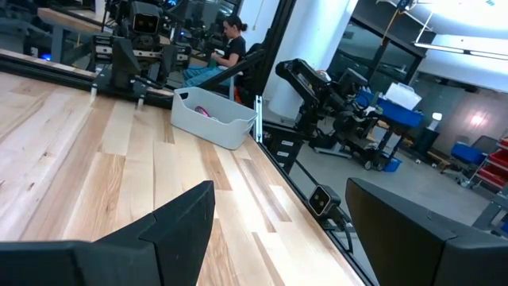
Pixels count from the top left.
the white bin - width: 18.7 cm
